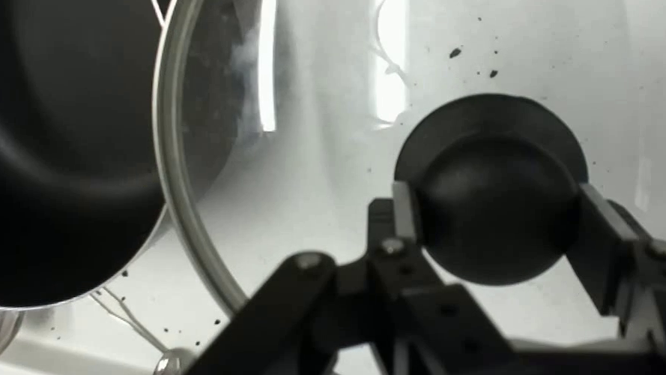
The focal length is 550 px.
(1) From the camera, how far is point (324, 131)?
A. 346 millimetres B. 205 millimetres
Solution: A
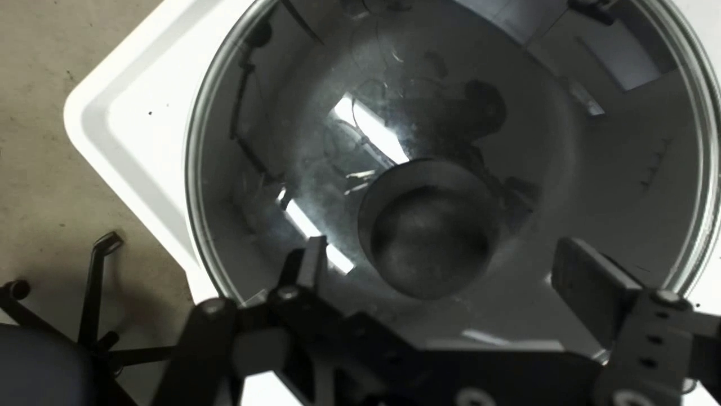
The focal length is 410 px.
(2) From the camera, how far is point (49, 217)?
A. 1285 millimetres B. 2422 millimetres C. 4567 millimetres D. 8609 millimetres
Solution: A
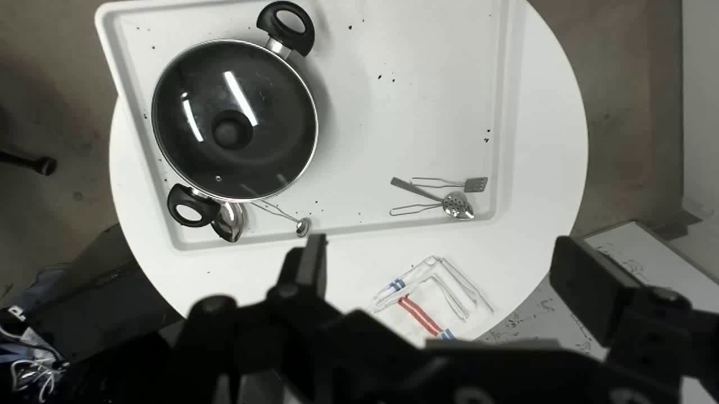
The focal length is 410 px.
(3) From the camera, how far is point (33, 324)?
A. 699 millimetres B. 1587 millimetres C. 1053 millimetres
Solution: C
